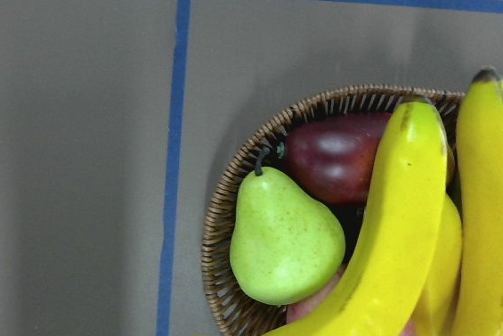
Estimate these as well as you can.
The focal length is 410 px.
<question>I'm about to grab the pear at (288, 237). How wide is it?</question>
<answer>0.07 meters</answer>
<question>Where along the depth axis is the basket, counting from the camera?</question>
<answer>0.29 meters</answer>
<question>Estimate depth: the red fruit at (328, 154).</question>
<answer>0.26 meters</answer>
